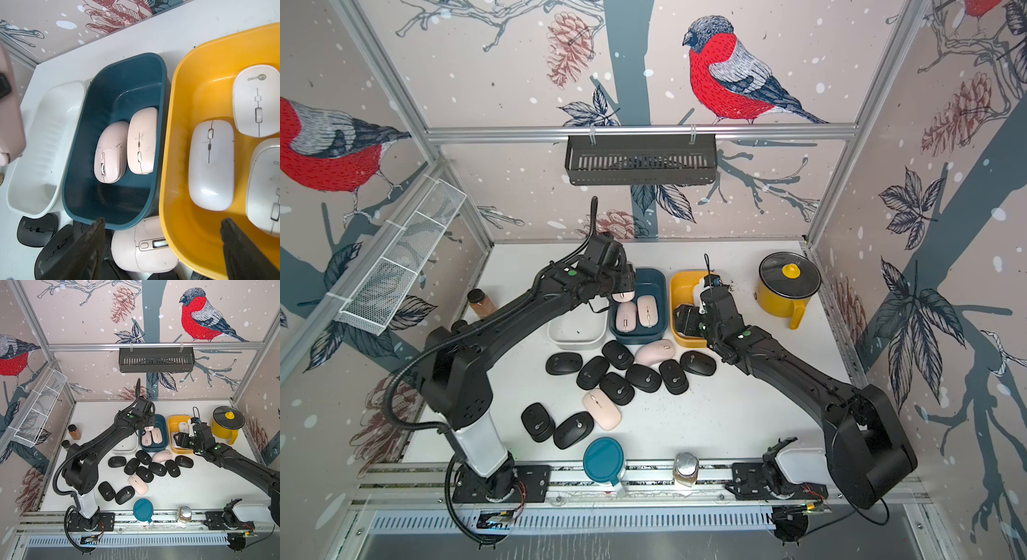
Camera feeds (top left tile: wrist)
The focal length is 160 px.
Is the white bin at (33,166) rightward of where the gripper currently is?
No.
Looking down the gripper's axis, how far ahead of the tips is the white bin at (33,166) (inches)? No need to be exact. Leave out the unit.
9
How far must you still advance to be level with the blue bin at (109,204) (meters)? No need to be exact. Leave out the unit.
0.13
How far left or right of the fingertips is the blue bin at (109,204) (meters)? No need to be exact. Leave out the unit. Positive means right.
-0.09
